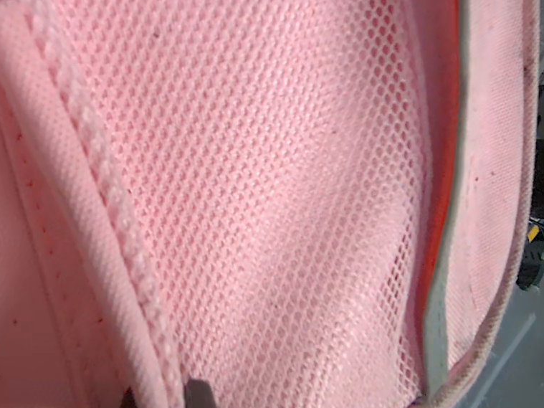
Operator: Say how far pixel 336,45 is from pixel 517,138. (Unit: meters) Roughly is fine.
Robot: about 0.08 meters
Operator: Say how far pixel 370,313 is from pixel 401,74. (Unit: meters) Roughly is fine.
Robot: about 0.05 meters
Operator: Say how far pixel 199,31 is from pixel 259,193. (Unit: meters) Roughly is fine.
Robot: about 0.03 meters
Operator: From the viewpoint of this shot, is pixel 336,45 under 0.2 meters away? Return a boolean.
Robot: true
